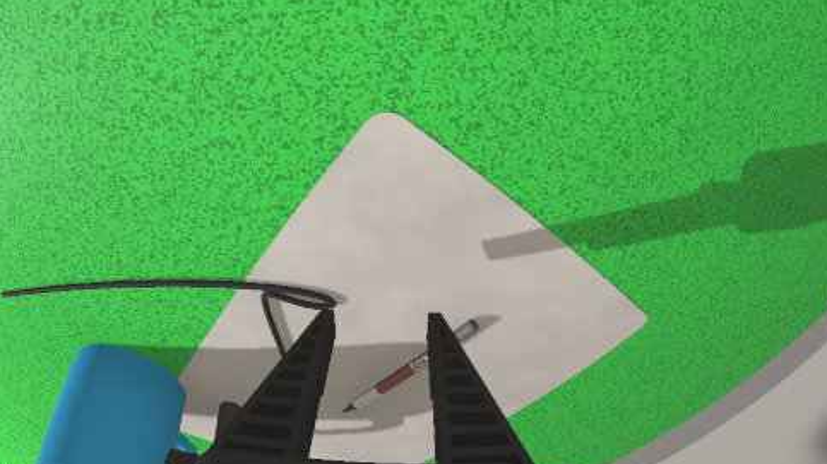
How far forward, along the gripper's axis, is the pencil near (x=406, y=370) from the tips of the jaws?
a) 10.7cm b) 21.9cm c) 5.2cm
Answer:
c
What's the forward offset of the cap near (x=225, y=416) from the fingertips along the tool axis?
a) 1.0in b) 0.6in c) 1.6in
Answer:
c
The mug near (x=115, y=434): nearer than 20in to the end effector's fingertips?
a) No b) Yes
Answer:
b
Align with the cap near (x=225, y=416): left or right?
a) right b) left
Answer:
b
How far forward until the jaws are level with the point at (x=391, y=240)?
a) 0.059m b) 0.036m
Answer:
b
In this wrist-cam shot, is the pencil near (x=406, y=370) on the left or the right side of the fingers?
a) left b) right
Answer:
b
